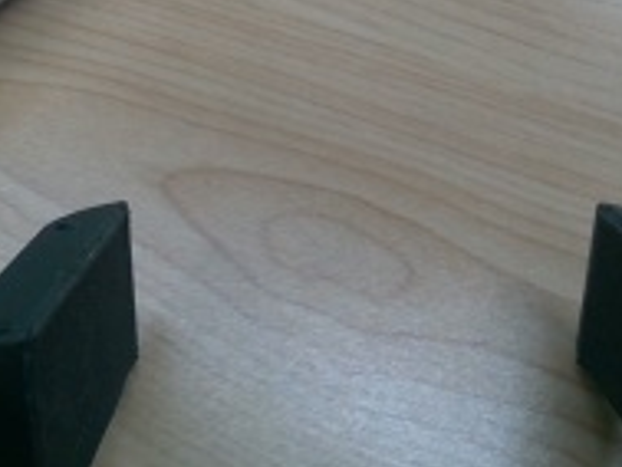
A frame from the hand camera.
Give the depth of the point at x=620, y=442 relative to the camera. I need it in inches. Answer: 4.0
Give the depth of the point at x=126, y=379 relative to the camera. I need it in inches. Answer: 4.1
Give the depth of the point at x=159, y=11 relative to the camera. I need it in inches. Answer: 5.7
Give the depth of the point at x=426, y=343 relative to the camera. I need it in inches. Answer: 4.3
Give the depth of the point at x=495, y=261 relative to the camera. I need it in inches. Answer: 4.6
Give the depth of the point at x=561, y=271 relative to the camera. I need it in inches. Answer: 4.5
